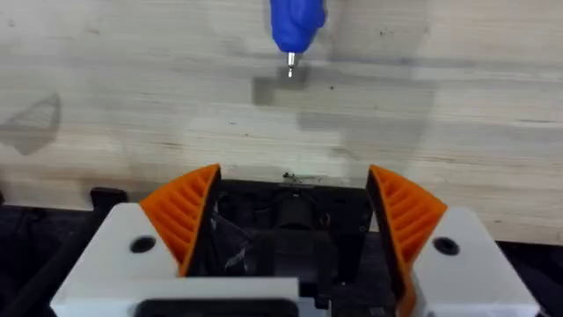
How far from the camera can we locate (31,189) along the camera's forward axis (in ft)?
1.428

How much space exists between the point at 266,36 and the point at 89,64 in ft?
0.641

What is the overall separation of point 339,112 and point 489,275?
284 millimetres

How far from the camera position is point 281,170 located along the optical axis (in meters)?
0.409

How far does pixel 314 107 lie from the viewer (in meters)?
0.366

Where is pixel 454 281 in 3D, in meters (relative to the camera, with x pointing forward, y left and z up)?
(0.094, -0.050, -0.037)

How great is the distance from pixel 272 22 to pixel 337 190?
0.696 ft

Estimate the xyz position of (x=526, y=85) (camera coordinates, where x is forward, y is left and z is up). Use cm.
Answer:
(34.7, -26.1, 7.4)

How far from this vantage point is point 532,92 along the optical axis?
13.80 inches

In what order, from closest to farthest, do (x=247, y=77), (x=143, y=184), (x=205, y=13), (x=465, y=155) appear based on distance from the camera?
(x=205, y=13), (x=247, y=77), (x=465, y=155), (x=143, y=184)

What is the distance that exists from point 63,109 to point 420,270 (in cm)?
41.8

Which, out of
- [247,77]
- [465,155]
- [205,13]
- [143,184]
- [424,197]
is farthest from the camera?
[143,184]

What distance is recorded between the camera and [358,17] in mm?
318

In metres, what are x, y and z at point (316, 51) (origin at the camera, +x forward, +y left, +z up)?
(0.335, -0.032, 0.107)

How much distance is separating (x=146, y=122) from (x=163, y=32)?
0.358 feet

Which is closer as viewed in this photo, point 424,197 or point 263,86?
point 424,197

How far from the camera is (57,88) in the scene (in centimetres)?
36.2

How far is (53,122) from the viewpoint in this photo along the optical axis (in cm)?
38.4

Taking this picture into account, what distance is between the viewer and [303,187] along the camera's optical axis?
1.315 feet

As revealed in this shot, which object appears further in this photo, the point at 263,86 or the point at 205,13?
the point at 263,86

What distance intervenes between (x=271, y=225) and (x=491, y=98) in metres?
0.296

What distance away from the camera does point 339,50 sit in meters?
0.334

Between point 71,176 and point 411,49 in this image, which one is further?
point 71,176
